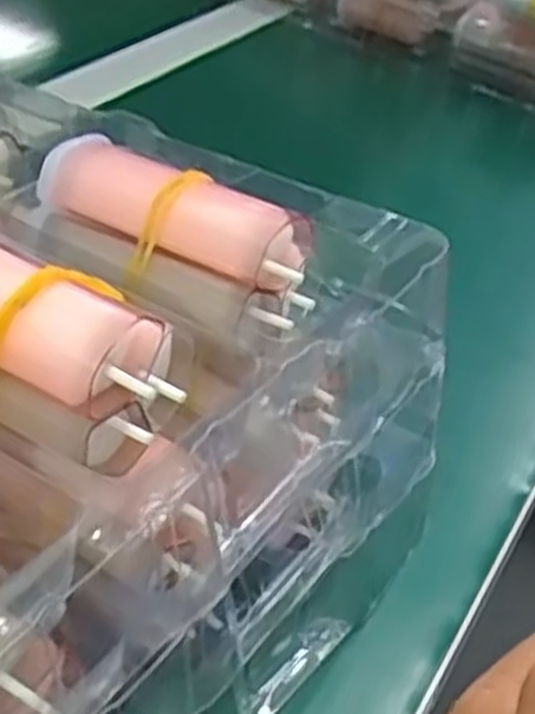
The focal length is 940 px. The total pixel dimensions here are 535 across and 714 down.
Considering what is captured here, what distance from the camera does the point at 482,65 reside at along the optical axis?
1.905 feet

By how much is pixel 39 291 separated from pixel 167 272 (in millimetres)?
42

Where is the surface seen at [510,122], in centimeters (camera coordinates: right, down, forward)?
(14.2, -13.5, 56.9)

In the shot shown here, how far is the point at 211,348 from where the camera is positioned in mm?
217

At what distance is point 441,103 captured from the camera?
59.2 centimetres

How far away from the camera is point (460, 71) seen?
599 mm

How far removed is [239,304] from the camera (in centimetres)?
21.1

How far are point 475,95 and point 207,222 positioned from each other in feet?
1.354

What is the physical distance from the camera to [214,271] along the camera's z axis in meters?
0.212

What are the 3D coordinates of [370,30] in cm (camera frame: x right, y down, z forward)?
(6.7, -20.8, 63.9)

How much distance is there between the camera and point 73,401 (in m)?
0.176

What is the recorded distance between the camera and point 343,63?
2.070ft

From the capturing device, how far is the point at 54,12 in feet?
7.539

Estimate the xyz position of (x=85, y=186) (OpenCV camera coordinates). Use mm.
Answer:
(-42, -39, 229)
